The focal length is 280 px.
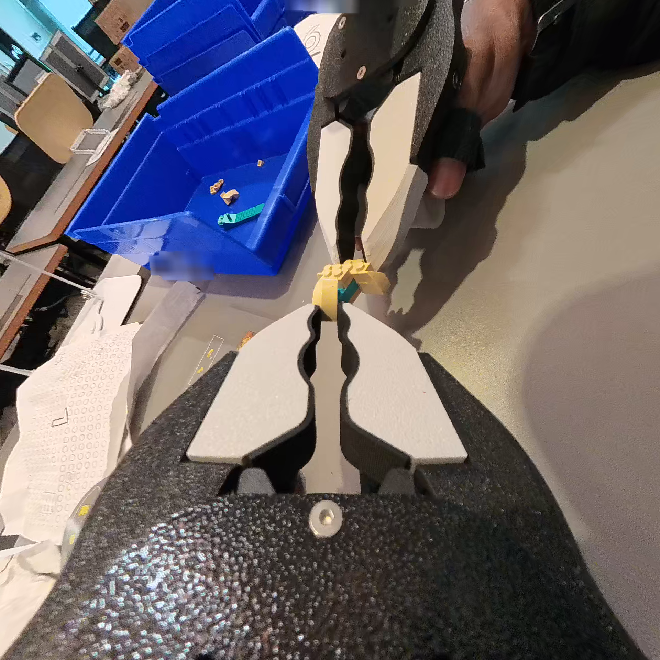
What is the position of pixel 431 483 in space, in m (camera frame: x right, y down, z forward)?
(0.021, 0.032, 0.058)

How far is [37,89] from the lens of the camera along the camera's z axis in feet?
4.056

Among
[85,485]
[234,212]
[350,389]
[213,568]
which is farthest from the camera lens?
[234,212]

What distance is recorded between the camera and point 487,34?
5.80 inches

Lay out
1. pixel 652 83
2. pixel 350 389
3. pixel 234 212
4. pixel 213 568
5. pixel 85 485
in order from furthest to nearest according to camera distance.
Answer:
pixel 234 212 → pixel 85 485 → pixel 652 83 → pixel 350 389 → pixel 213 568

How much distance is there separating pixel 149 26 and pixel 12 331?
4.415 feet

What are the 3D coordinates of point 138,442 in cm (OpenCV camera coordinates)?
(-4.5, 2.7, 6.5)

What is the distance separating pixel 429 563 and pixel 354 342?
64 millimetres

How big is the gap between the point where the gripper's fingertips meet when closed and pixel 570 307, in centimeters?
13.8

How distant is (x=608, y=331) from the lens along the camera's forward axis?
0.145 metres

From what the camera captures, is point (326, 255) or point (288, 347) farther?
point (326, 255)

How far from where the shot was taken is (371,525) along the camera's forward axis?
0.048 m

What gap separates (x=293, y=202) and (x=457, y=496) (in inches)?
10.49

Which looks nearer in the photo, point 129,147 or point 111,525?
point 111,525

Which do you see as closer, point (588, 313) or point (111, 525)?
point (111, 525)

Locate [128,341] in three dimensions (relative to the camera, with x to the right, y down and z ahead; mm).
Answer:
(-245, 14, 337)

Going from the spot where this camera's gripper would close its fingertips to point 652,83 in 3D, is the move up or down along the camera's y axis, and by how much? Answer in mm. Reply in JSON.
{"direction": "up", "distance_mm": 153}

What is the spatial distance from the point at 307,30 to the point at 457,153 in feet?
1.185

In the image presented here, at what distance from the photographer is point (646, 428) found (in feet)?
0.411

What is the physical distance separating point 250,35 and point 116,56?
2.284 m

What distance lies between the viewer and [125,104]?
164.8 cm

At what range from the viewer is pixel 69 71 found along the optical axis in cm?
192.8

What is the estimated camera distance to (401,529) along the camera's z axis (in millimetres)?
48

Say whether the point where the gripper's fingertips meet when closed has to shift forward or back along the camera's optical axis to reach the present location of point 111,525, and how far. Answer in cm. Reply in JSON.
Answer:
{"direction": "back", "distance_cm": 9.2}

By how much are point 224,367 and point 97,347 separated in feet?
1.140

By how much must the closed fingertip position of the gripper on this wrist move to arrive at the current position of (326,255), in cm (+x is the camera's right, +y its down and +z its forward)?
(-0.2, -6.0, 12.0)

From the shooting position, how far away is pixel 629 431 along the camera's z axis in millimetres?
127
